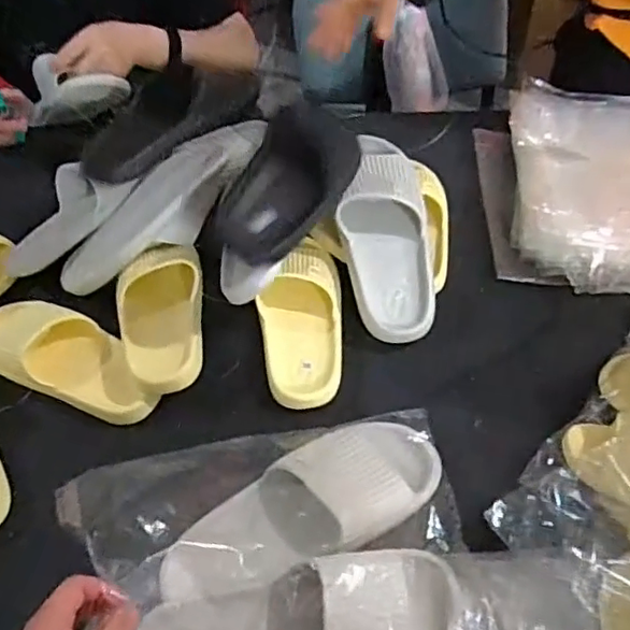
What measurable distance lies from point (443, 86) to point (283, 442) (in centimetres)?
110.8

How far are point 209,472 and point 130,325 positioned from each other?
0.701ft

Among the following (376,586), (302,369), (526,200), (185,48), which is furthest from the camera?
(185,48)

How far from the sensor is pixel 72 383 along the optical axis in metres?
0.721

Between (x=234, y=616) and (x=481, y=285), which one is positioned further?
(x=481, y=285)

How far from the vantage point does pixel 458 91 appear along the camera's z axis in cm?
148.0

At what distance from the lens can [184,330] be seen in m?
0.746

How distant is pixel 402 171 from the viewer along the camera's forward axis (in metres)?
0.773

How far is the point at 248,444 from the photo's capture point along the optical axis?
63.7cm

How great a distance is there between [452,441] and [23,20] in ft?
3.145

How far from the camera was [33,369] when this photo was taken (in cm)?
70.3

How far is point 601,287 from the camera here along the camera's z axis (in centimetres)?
74.0

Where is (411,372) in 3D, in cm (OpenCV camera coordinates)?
(11.1, 6.6, 72.7)

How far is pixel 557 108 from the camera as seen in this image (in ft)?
2.992

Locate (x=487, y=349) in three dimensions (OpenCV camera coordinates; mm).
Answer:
(202, 41, 739)

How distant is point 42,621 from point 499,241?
0.657 metres

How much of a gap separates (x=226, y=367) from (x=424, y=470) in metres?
0.254

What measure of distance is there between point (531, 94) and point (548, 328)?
1.258 ft

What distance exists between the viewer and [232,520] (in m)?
0.616

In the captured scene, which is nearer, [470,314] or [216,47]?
[470,314]

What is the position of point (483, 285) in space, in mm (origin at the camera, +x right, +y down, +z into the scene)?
(209, -37, 785)

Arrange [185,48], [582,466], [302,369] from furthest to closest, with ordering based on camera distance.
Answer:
[185,48] > [302,369] > [582,466]

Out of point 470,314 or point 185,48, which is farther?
point 185,48
